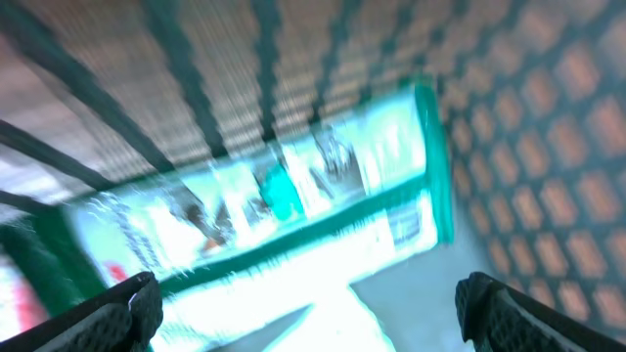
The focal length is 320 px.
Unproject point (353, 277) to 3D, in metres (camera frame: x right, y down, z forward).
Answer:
(0.033, 0.083, 0.264)

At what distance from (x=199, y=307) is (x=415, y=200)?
192 millimetres

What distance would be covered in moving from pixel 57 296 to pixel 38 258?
1.04 inches

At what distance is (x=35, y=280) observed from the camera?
0.19 m

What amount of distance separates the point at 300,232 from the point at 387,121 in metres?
0.11

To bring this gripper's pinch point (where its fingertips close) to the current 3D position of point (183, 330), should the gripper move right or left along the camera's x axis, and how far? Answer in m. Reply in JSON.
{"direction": "left", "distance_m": 0.097}

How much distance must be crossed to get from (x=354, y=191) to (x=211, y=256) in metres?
0.12

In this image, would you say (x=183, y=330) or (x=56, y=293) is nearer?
(x=56, y=293)

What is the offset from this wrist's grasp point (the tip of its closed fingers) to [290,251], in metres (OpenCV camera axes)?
(-0.018, 0.025, 0.156)

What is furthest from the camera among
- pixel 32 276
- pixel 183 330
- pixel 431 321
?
pixel 431 321

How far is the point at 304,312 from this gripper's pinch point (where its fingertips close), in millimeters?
174

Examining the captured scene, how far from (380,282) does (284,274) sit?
0.269ft

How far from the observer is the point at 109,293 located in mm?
75

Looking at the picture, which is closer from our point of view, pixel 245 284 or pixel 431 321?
pixel 245 284

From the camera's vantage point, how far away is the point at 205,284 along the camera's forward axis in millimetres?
236

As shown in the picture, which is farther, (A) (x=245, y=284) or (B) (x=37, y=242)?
(A) (x=245, y=284)

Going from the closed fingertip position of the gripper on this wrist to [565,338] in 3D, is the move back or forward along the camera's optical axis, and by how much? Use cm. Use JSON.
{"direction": "back", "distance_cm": 3.6}

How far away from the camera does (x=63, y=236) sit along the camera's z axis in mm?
200

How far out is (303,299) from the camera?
10.00 inches

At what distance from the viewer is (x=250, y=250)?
0.24 metres

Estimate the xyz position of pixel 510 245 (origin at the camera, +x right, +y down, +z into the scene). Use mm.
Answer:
(157, 55, 252)

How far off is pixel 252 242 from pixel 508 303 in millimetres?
191

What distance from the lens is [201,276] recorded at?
23.4 centimetres

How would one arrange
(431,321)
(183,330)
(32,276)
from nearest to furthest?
(32,276) → (183,330) → (431,321)

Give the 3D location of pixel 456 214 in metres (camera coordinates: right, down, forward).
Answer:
(0.129, 0.034, 0.287)

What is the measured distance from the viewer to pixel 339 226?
260mm

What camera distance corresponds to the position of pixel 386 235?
0.27m
